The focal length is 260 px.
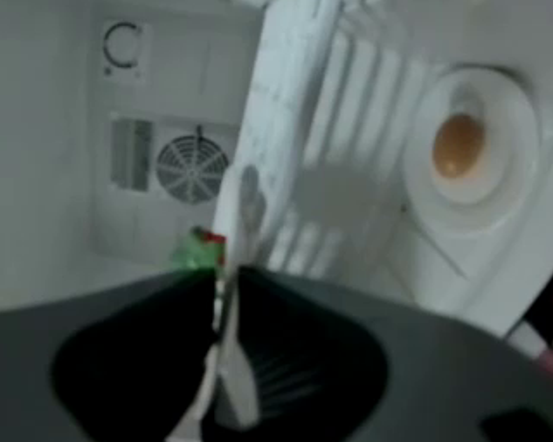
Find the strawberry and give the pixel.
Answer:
(204, 247)

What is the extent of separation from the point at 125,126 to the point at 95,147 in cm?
4.6

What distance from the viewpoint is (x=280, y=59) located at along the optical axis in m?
0.119

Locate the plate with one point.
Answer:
(505,147)

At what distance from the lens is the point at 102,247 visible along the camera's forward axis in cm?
31.3

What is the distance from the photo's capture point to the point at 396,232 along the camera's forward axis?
317 mm

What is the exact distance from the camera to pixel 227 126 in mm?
246

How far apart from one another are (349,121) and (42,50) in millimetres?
300

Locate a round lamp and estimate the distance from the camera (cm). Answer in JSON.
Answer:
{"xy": [455, 144], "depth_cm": 20.0}

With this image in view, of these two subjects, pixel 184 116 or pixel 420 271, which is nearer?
pixel 184 116

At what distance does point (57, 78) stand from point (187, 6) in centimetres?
13.6

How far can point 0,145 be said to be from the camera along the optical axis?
0.372 feet

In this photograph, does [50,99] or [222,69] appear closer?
[50,99]

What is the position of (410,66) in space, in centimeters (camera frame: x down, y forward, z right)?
(-15.4, 24.1, 15.3)

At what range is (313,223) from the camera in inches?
13.37

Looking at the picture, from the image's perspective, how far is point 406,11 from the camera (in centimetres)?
11.8

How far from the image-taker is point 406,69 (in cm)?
24.3

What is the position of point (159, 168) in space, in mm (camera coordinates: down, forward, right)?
(-52, 253, -122)

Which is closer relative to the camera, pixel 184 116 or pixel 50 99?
pixel 50 99

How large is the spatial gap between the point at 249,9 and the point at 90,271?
36.5cm
